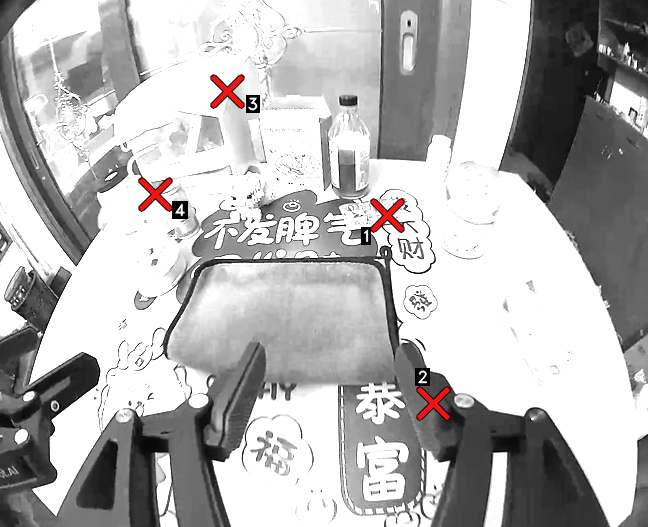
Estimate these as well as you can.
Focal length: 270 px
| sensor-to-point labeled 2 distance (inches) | 3 |
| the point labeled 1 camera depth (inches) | 19 |
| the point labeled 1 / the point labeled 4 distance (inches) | 17 |
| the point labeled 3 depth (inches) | 15 |
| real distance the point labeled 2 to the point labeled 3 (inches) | 20 |
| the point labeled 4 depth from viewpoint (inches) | 16 |
